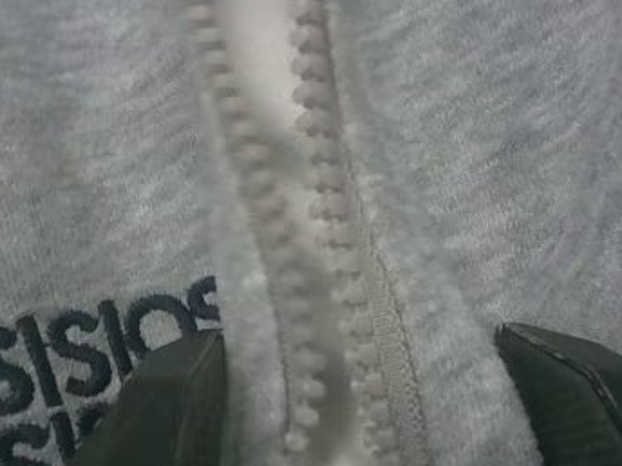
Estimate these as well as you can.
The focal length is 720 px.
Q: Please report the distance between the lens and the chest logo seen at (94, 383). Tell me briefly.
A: About 0.094 meters from the camera.
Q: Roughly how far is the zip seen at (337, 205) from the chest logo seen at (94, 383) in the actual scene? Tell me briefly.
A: Roughly 0.041 meters in a straight line.
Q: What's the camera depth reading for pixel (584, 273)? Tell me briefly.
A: Depth: 0.099 meters.
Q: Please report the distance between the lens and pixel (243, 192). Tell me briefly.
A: Pixel (243, 192) sits about 0.102 meters away.
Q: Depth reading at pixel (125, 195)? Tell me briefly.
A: Roughly 0.103 meters.
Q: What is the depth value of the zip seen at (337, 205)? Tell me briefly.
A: Around 0.101 meters.
